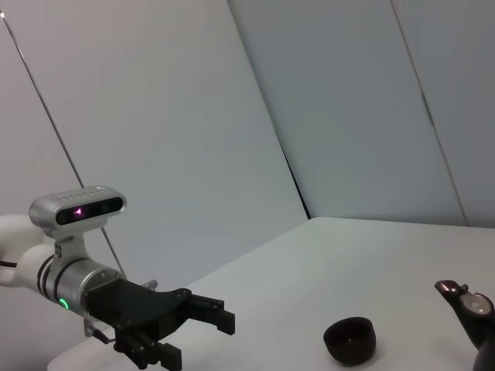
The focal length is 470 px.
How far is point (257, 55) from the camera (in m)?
0.96
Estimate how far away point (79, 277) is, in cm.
48.5
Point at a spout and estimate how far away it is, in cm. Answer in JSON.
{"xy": [463, 304], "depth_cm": 33.6}
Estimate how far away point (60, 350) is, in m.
0.82
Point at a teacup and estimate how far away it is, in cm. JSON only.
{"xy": [349, 341], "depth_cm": 47.4}
